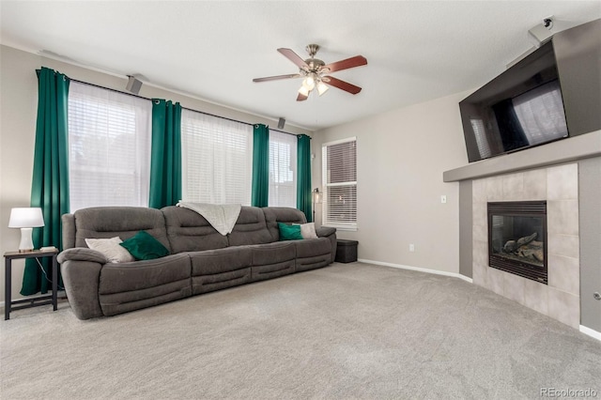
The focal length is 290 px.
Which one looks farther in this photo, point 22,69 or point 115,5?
point 22,69

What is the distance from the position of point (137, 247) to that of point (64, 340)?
3.56 ft

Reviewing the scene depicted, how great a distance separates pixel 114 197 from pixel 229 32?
2.45m

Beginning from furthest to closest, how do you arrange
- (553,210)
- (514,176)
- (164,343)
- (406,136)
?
(406,136)
(514,176)
(553,210)
(164,343)

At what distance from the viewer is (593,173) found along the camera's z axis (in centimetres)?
231

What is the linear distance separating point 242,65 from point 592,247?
369cm

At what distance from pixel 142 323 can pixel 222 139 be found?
3.07 m

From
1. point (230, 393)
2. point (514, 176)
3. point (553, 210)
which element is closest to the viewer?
point (230, 393)

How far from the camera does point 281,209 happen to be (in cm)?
525

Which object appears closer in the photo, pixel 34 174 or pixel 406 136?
pixel 34 174

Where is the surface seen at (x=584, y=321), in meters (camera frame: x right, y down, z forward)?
(2.23, 0.96, 2.32)

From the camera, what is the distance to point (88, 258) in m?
2.60

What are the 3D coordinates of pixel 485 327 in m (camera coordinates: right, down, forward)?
(1.51, 1.04, 2.41)

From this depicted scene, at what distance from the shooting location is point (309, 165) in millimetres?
6148

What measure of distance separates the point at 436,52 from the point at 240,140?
126 inches

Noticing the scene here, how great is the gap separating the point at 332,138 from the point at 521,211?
12.1 feet

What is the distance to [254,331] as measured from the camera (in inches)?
91.7

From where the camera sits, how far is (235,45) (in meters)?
2.98

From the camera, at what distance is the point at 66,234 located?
3061 mm

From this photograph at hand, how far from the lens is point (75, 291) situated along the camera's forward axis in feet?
8.27

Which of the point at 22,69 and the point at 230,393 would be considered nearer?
the point at 230,393

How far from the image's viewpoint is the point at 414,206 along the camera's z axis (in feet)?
15.5

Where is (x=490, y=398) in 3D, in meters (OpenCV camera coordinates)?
(0.98, 1.02, 1.52)
